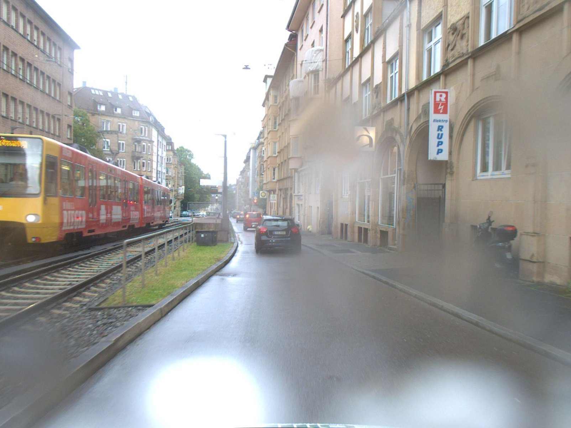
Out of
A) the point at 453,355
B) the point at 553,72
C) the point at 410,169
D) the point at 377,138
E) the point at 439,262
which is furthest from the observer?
the point at 377,138

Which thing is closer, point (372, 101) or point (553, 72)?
point (553, 72)

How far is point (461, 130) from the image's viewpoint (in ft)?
51.8

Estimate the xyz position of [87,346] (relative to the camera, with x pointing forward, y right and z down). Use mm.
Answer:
(6127, -2107, 1352)

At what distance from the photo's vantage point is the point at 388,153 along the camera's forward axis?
25.2 meters

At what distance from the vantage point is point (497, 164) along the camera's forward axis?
577 inches

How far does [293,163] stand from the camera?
168 ft

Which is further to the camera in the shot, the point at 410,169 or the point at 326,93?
the point at 326,93

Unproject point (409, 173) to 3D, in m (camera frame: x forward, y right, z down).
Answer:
(20.52, 4.39, -1.37)

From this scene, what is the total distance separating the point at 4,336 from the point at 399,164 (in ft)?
57.6

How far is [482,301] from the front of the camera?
9932mm

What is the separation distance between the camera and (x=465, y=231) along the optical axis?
15.7 m

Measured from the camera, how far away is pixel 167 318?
8.36 metres

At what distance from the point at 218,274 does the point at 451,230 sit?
21.8ft

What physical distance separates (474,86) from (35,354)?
503 inches

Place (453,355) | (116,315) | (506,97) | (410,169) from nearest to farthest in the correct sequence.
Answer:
(453,355)
(116,315)
(506,97)
(410,169)

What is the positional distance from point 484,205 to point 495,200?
1.93 feet

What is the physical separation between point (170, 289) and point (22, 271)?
4934 mm

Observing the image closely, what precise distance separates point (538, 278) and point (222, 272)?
7474 millimetres

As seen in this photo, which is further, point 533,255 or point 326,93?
point 326,93

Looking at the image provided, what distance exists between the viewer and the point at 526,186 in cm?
1231

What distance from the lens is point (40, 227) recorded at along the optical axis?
16.7m

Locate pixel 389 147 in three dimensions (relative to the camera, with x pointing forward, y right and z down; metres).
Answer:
(23.75, 4.30, -2.62)
